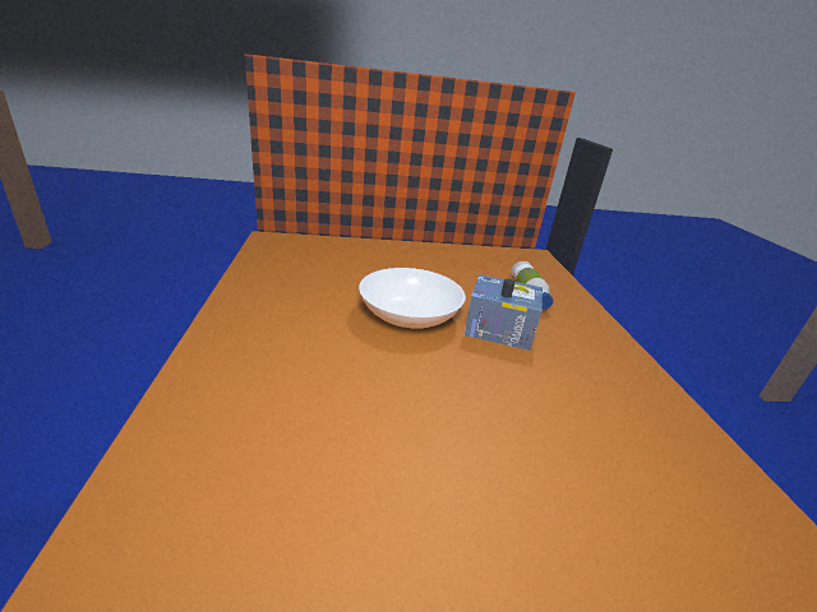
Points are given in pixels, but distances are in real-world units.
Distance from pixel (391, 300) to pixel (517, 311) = 235 millimetres
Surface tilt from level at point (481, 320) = 90 deg
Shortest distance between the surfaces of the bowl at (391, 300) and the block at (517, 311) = 11 millimetres
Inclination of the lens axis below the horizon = 29 deg
